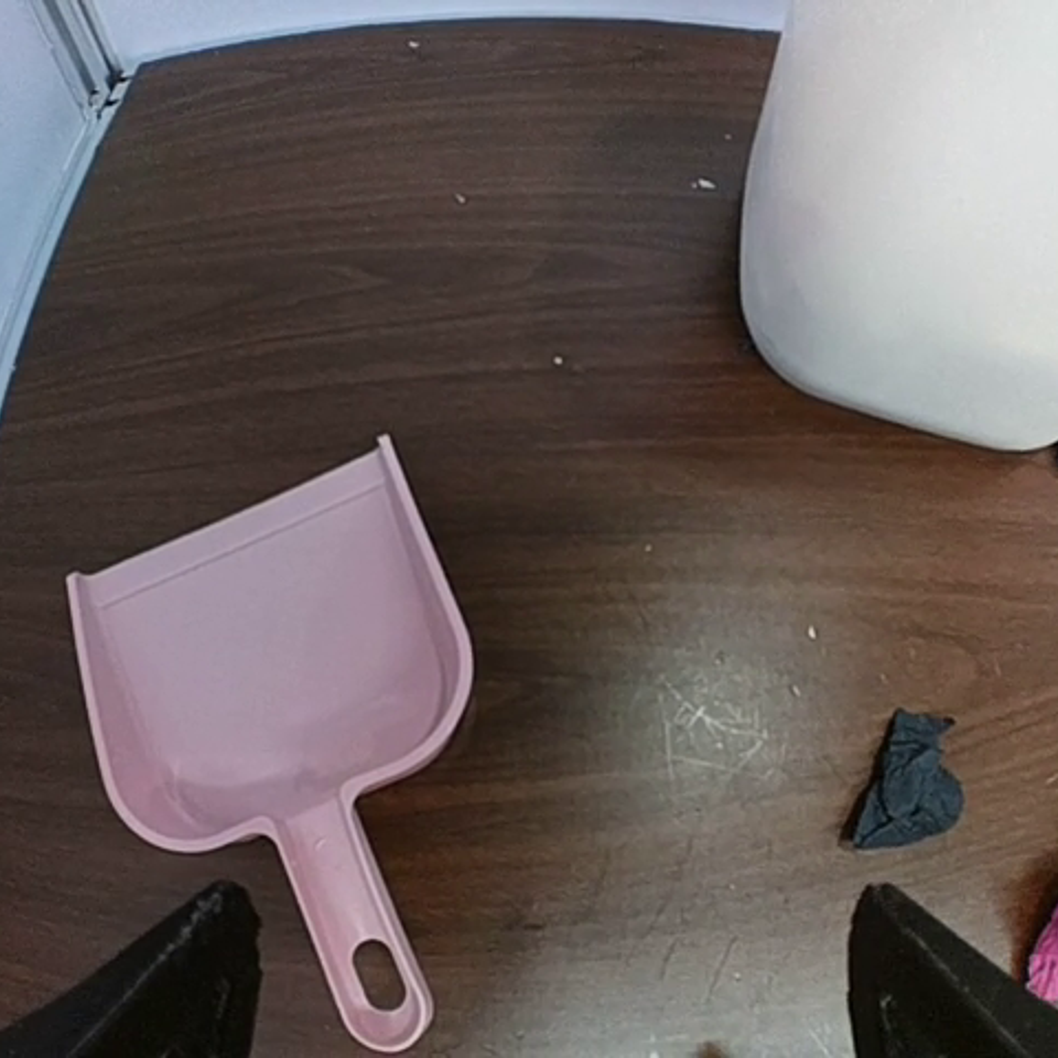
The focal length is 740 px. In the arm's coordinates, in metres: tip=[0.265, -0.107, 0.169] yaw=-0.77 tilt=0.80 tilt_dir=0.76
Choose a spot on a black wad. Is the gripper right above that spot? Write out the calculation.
Black wad: at (909, 776)
Where the gripper would land: (535, 872)
Gap right in the image ≈ 0.137 m
Gap up in the image ≈ 0.027 m
Image right, in the arm's axes = (cos(yaw), sin(yaw)) = (cos(-0.77), sin(-0.77)) = (0.718, -0.696)
Image up, in the arm's axes = (-sin(yaw), cos(yaw)) = (0.696, 0.718)
Move = gap right × image right + gap up × image up = 0.137 × (0.718, -0.696) + 0.027 × (0.696, 0.718) = (0.117, -0.076) m
Target = tip + move = (0.265, -0.107) + (0.117, -0.076) = (0.382, -0.183) m
Distance to move = √(0.117² + (-0.076)²) = 0.140 m
Lined up (within 0.02 m)? 0.140 ≥ 0.02, so no
